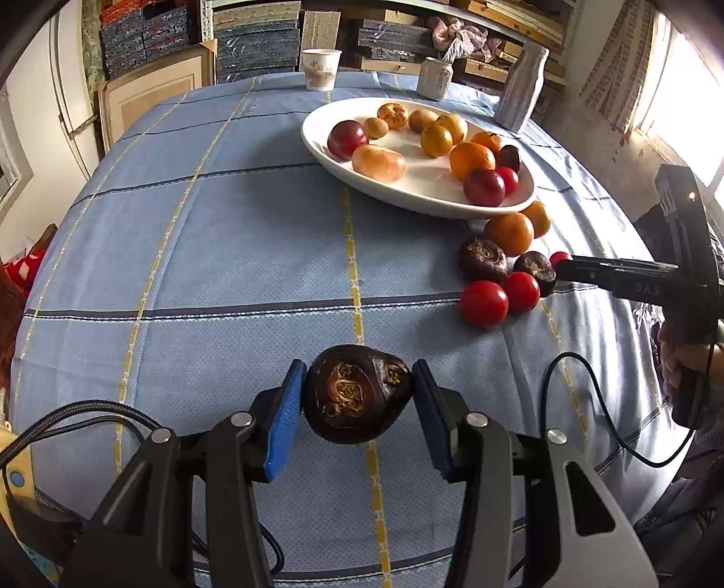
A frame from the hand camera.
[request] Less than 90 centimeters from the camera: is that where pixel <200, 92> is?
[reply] Yes
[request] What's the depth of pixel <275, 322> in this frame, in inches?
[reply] 6.5 inches
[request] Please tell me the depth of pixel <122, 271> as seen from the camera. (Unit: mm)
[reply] 168 millimeters
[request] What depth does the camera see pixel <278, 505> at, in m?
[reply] 0.109 meters
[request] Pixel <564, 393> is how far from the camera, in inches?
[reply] 6.1 inches
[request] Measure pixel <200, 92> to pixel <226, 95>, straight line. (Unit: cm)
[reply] 9.5 centimeters
